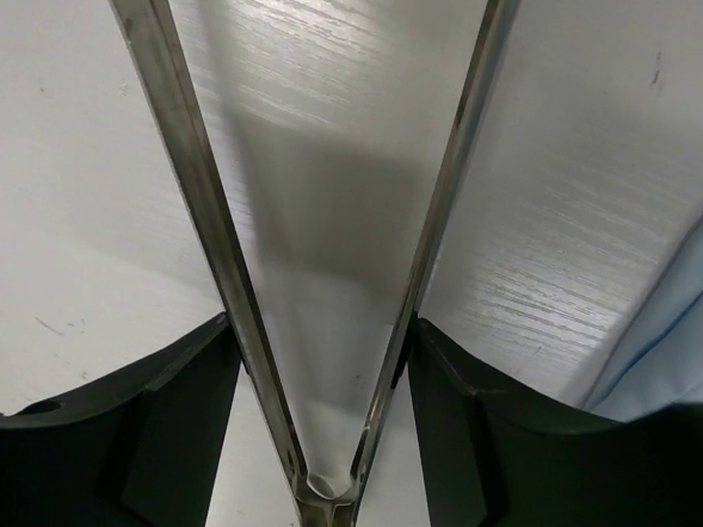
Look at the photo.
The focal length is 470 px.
closer one? the point at column 85, row 38 / the point at column 1, row 185
Answer in a sentence. The point at column 85, row 38 sits closer.
closer one? the point at column 159, row 458 / the point at column 93, row 135
Answer in a sentence. The point at column 159, row 458 sits closer.
closer one? the point at column 682, row 239 / the point at column 269, row 355
Answer in a sentence. The point at column 682, row 239 sits closer.
please estimate depth for the point at column 326, row 91
Tell me briefly. Estimated at 11.9 cm.
